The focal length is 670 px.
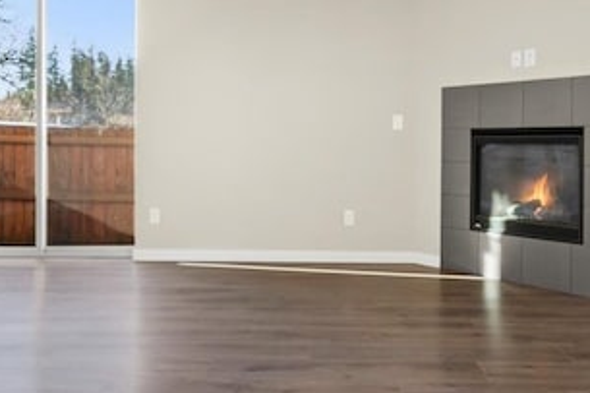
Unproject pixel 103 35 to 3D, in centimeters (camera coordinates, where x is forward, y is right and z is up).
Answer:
(576, -164, 139)

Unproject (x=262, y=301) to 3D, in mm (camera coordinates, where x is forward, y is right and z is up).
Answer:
(4198, -194, -627)

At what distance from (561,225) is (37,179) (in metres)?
4.22

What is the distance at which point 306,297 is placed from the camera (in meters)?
4.30

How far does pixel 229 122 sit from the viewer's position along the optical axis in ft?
18.2

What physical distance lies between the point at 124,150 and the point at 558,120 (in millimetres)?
3514

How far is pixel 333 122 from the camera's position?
5.48 meters

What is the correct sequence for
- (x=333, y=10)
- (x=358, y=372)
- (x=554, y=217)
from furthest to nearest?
(x=333, y=10), (x=554, y=217), (x=358, y=372)

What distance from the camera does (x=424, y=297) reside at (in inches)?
168

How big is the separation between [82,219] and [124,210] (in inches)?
14.8

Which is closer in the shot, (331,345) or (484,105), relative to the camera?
(331,345)

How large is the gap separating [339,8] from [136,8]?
66.8 inches

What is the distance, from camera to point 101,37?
577 cm

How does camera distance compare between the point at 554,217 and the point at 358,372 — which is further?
the point at 554,217

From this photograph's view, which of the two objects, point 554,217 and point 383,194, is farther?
point 383,194

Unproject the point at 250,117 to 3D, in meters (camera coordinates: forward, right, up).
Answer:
(5.53, -0.36, 0.66)

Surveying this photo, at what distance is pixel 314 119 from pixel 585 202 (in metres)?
2.22

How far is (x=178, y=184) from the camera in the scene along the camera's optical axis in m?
5.61

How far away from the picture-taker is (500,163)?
4885 mm

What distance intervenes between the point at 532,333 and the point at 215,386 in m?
1.66

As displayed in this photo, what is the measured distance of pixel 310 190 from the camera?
5537mm

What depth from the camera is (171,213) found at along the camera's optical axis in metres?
5.63

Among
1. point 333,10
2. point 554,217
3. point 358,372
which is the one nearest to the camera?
point 358,372
